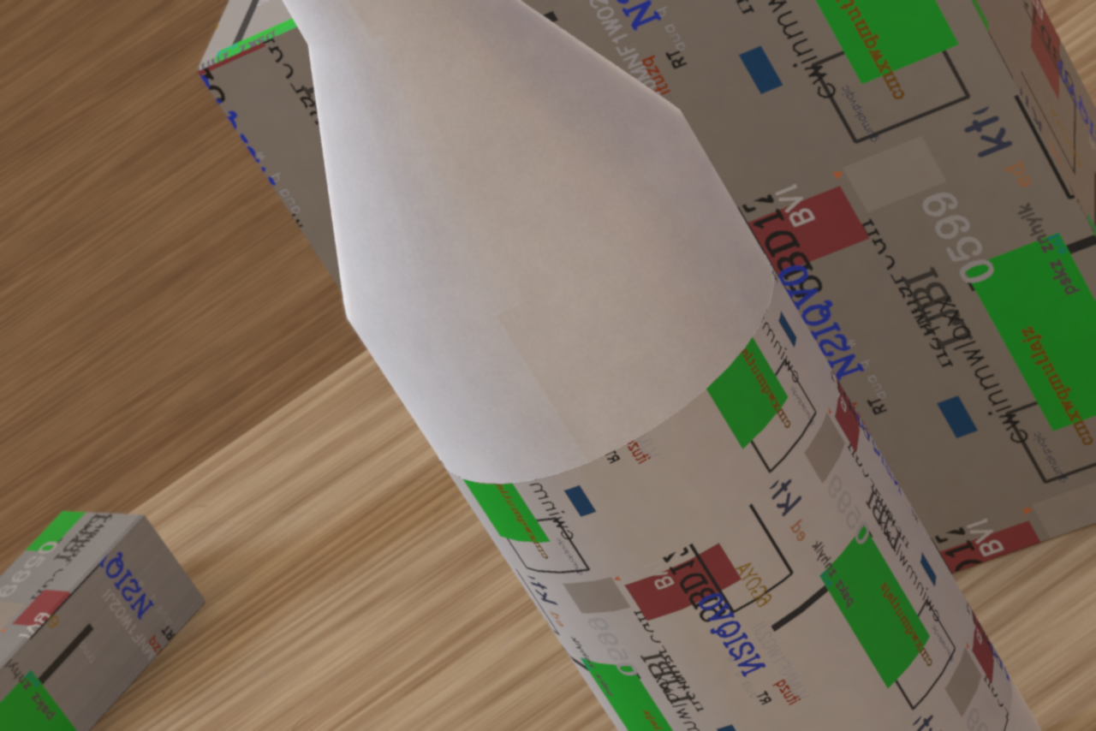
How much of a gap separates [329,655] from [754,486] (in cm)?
32.6

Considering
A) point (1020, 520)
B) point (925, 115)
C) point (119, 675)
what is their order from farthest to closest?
point (119, 675), point (1020, 520), point (925, 115)

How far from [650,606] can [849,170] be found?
152 mm

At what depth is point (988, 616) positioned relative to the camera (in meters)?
0.799

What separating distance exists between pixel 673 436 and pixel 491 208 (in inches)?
2.24

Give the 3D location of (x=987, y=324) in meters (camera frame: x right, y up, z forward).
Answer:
(0.102, 0.009, 0.780)

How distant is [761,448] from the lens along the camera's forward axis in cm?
64.2

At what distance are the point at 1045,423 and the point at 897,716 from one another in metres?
0.144

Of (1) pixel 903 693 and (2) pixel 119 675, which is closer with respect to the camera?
(1) pixel 903 693

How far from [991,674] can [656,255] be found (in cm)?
13.0

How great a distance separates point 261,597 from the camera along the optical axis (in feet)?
3.265

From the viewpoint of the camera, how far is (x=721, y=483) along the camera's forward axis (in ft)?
2.096

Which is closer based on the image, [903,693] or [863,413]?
[903,693]

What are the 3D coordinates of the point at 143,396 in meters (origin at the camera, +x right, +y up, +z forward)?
(-0.339, -0.026, 2.810)

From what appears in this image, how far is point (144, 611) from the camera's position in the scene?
39.16 inches

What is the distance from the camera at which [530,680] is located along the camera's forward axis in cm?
88.1

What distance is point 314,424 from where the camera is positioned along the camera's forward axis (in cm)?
107.2

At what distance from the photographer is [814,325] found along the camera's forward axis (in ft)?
2.580

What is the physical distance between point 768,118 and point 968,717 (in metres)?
0.153

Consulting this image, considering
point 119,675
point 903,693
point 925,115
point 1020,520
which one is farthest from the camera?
point 119,675

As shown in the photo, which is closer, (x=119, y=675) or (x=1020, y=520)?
(x=1020, y=520)

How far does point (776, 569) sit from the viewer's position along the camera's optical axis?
0.649m

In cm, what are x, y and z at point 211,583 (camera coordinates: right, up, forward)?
(-10.2, -6.6, 101.9)
